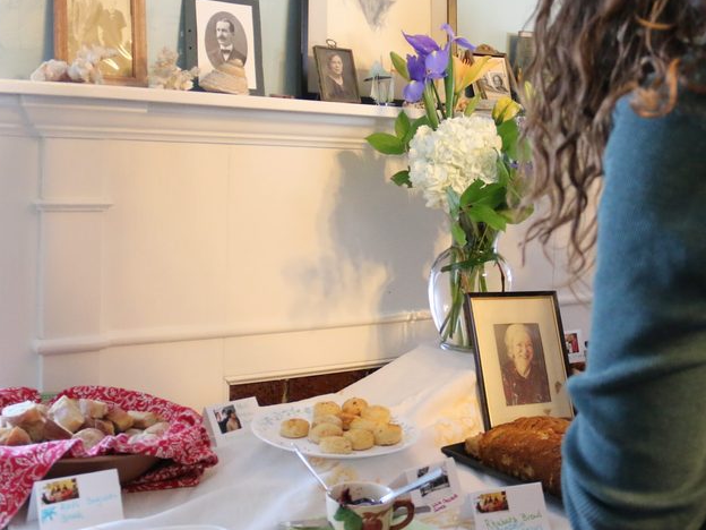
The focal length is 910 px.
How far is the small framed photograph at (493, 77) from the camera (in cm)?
222.3
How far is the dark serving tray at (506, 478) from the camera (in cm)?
138.6
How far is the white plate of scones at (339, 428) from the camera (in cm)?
138.3
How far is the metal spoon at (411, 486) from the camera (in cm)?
114.2
